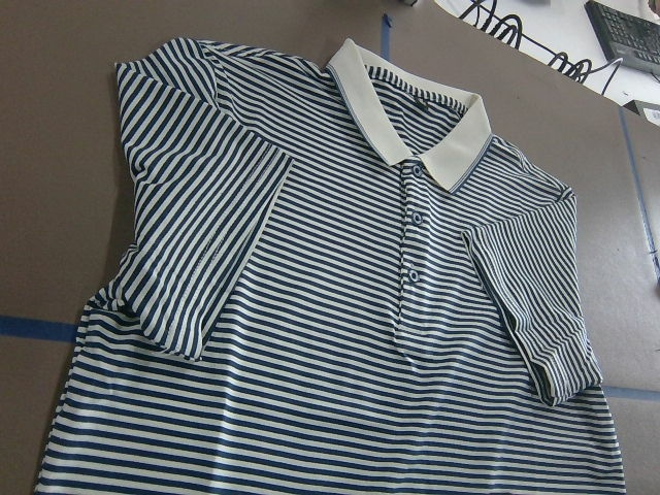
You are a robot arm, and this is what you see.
What depth would a depth sensor at the camera report for the surface at 70,442?
Answer:
0.241 m
Along the viewing direction, how far away is the surface at 499,284?
Answer:
0.427 m
In this picture, how far from the camera is the surface at 377,258?
Answer:
0.375 m
